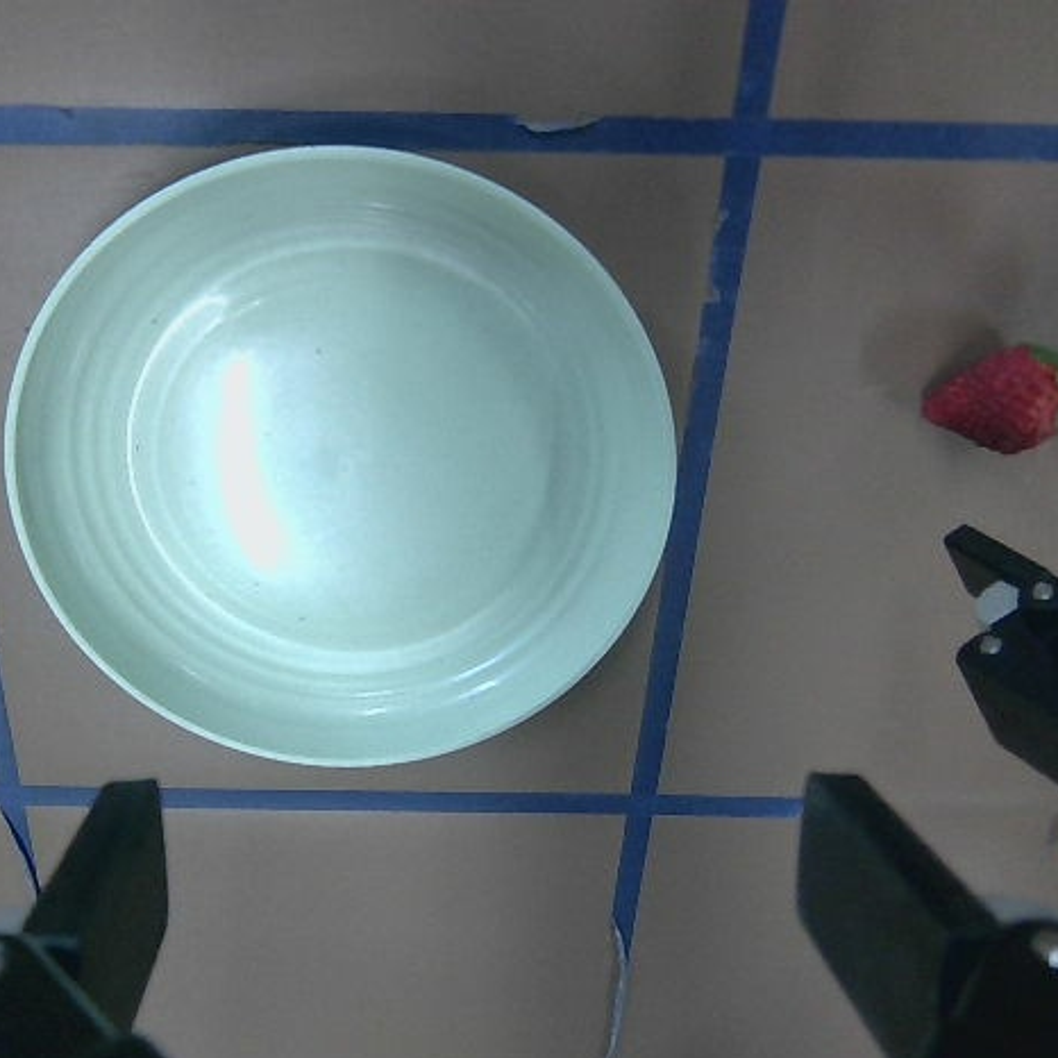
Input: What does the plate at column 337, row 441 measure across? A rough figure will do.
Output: ~19 cm
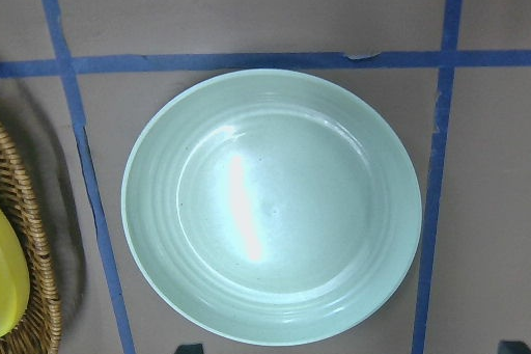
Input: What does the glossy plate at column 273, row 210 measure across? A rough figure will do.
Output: ~19 cm
